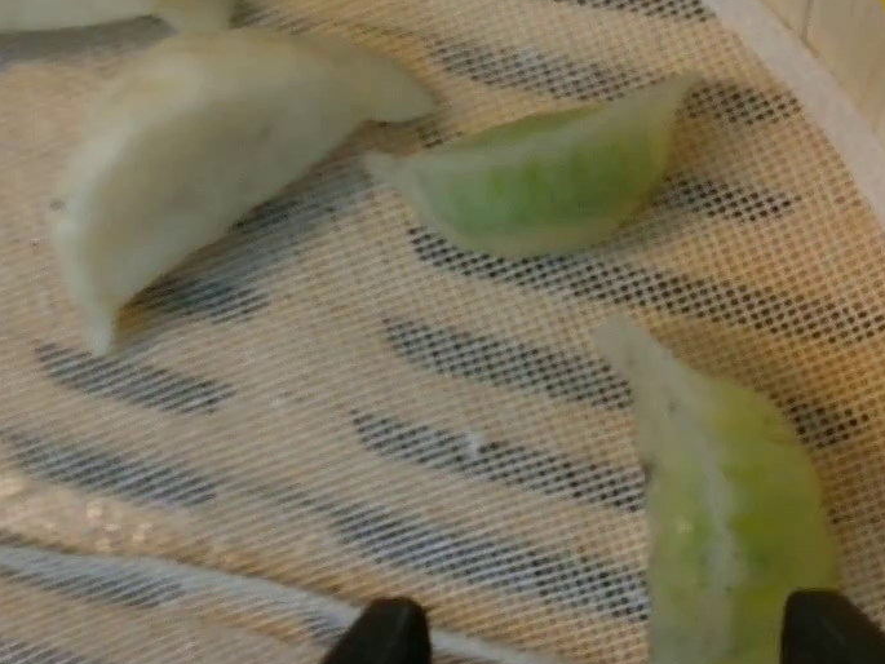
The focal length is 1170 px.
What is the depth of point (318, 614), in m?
0.165
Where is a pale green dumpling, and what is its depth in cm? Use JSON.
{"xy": [532, 187], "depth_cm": 16.0}
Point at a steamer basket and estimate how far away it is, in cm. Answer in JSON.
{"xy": [56, 543], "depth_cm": 17.3}
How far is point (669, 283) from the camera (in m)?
0.164
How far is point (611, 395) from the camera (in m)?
0.163
